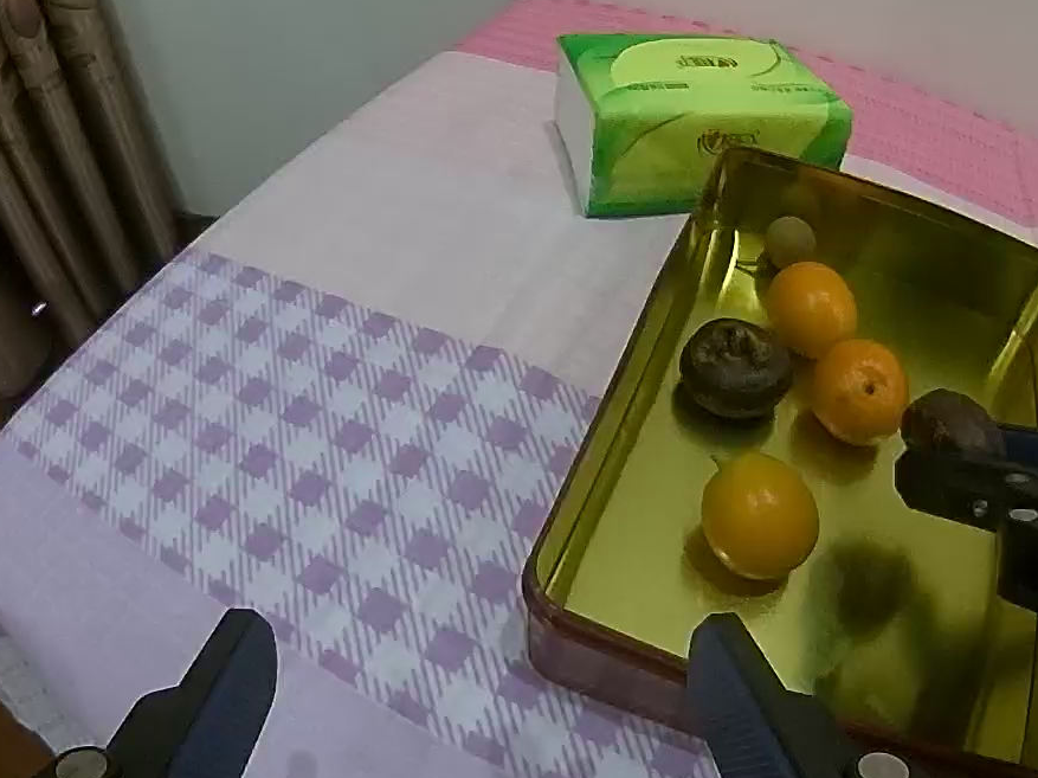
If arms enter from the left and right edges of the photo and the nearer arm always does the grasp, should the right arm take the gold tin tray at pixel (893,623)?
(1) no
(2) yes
2
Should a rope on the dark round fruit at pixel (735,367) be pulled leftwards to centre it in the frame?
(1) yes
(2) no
1
